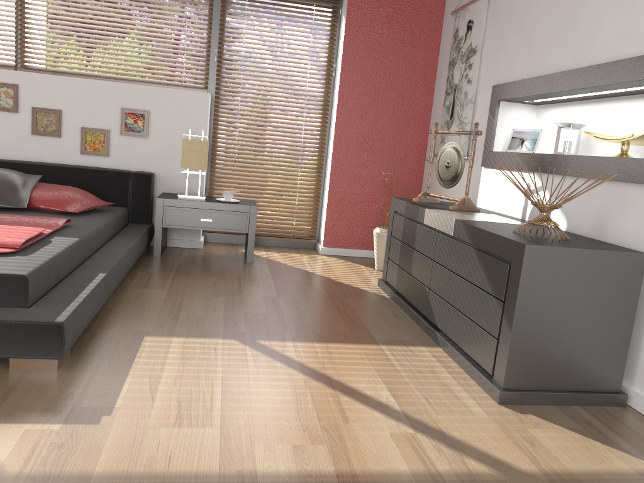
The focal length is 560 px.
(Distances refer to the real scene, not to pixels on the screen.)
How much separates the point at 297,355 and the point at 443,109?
2678 millimetres

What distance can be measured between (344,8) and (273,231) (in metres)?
1.90

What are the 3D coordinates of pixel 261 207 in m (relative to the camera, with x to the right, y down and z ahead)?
(-0.52, -0.29, 4.77)

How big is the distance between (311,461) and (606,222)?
168cm

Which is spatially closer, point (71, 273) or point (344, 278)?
point (71, 273)

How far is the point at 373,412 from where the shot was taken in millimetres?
1916

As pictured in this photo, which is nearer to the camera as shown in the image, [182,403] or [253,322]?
[182,403]

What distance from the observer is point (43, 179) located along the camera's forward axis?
3.96m

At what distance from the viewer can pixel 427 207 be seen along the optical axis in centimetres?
310

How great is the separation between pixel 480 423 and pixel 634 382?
0.75m

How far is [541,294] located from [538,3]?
189cm

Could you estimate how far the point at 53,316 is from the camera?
6.55ft

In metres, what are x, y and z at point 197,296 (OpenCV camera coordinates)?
(-0.69, 0.30, 3.09)

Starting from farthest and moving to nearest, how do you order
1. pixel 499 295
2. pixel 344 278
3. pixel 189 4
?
1. pixel 189 4
2. pixel 344 278
3. pixel 499 295

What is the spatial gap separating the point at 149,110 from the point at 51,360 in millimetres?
2617

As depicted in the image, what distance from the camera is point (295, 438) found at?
5.56 feet

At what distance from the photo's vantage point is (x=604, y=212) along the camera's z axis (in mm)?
2441

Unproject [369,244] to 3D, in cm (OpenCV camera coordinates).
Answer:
(40, 3, 474)

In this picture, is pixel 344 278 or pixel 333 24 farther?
pixel 333 24

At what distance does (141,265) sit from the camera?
3.67m

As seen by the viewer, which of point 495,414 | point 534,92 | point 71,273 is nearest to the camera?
point 495,414

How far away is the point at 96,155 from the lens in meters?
4.15

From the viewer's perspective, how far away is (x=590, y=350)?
213 centimetres
